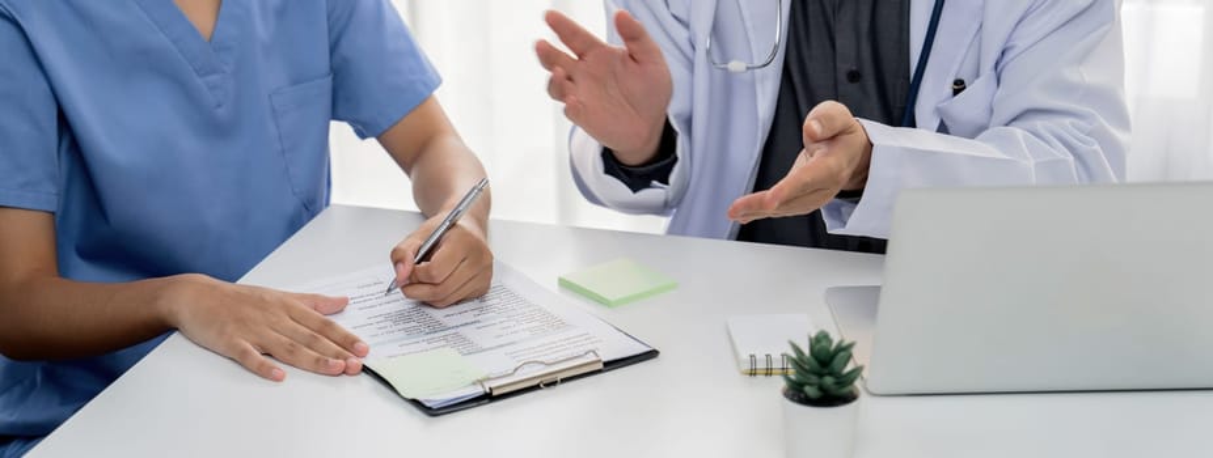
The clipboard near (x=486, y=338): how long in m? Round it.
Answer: around 0.3 metres
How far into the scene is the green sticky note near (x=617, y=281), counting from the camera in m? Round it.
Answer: around 1.6 metres
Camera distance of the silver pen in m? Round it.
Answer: around 1.6 metres
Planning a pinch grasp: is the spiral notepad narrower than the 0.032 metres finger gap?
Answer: nope
